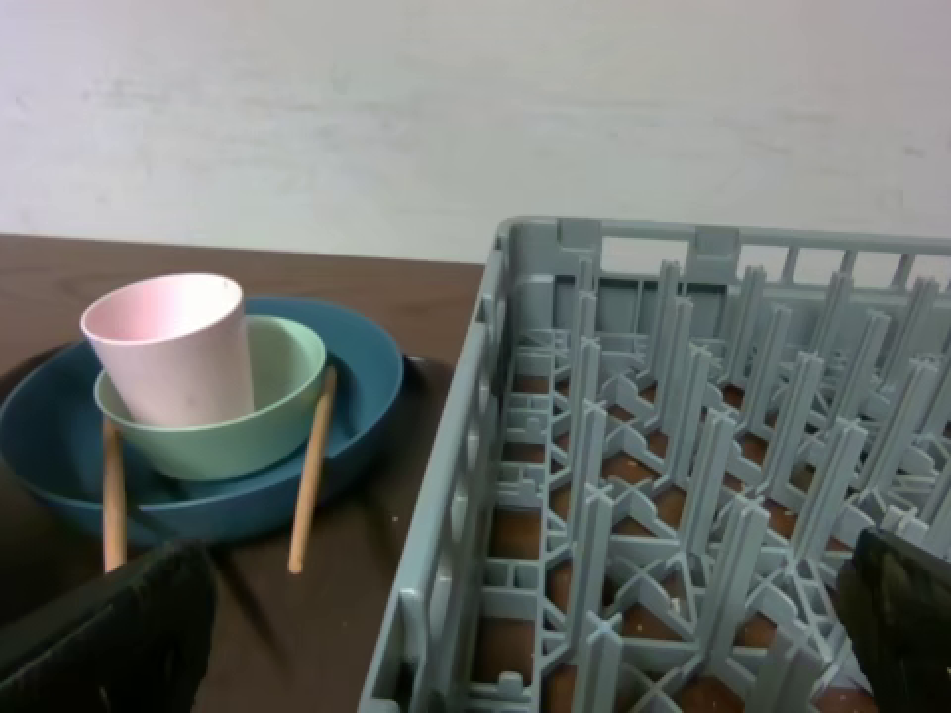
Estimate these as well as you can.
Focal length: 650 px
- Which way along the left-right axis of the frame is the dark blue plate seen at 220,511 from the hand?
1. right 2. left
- 2.
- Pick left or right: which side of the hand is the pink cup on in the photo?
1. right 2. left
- 2.
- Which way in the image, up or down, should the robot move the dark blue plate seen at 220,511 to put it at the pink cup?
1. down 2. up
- 2.
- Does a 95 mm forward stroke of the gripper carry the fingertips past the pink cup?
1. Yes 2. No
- 2.
